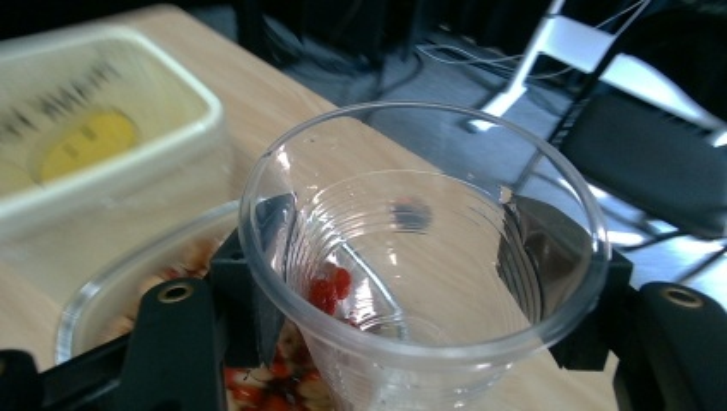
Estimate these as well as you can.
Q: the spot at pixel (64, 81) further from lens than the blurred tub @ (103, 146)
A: No
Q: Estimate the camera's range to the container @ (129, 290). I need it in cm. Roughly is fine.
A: 19
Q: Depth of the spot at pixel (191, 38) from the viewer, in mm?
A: 575
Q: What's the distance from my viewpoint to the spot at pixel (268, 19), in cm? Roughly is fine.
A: 158
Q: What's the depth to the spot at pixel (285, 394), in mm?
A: 168
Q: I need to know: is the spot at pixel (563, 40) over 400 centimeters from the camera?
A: No
